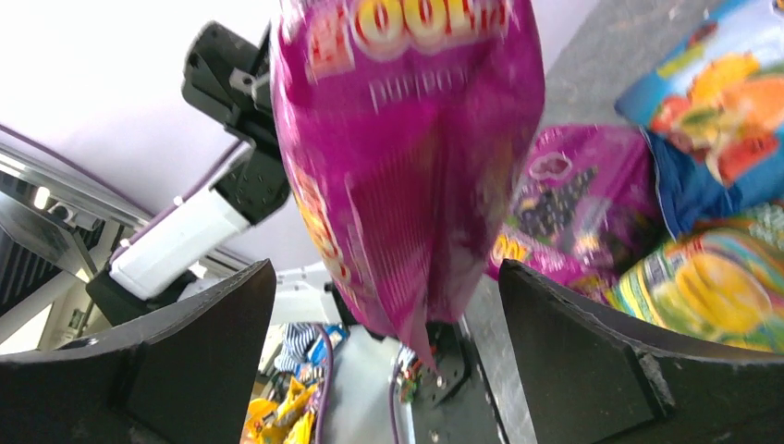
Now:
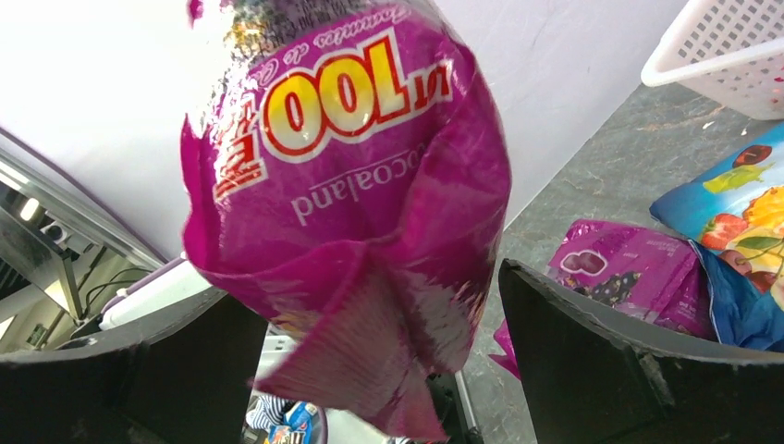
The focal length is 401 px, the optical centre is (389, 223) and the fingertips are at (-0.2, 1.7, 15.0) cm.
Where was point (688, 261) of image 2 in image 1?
[637, 148]
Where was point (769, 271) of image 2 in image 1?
[707, 143]
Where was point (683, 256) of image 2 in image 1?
[633, 144]
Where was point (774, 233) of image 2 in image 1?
[712, 107]
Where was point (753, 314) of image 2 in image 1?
[692, 185]
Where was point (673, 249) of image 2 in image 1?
[626, 139]
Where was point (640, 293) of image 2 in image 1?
[597, 184]
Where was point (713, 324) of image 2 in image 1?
[658, 201]
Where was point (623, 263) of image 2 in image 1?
[584, 161]
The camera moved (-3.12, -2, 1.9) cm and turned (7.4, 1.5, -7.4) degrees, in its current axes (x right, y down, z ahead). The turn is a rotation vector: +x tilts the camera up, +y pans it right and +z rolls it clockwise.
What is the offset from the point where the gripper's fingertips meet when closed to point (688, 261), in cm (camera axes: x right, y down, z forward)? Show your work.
Same point in image 1: (637, 148)
Lens distortion: small
Without the rotation = (637, 148) rotated by (-7.4, -1.5, 7.4) degrees = (624, 232)
Parallax in x = 624 - 688 = -64 px
Pixels from centre = 624 - 389 = 235 px
Depth = (focal length × move right - pixels from centre × move ahead) / parallax = (401 × (-3.12) - 235 × 1.9) / (-64) = (-1251.12 - 446.5) / (-64) = -1697.62 / (-64) = 26.5 cm
Right of the camera ≈ 19.9 cm
Down from the camera ≈ 2.5 cm
Offset = (right, down, depth) - fingertips = (19.9, 2.5, 26.5) - (-0.2, 1.7, 15.0) = (20.1, 0.8, 11.5) cm
Between the fingers? no
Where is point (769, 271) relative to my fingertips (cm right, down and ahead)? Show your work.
Same point in image 1: (707, 143)
Lens distortion: small
Without the rotation = (707, 143) rotated by (-7.4, -1.5, 7.4) degrees = (691, 236)
Parallax in x = 691 - 769 = -78 px
Pixels from centre = 691 - 389 = 302 px
Depth = (focal length × move right - pixels from centre × move ahead) / parallax = (401 × (-3.12) - 302 × 1.9) / (-78) = (-1251.12 - 573.8) / (-78) = -1824.92 / (-78) = 23.4 cm
Right of the camera ≈ 22.4 cm
Down from the camera ≈ 2.8 cm
Offset = (right, down, depth) - fingertips = (22.4, 2.8, 23.4) - (-0.2, 1.7, 15.0) = (22.6, 1.1, 8.4) cm
Between the fingers? no
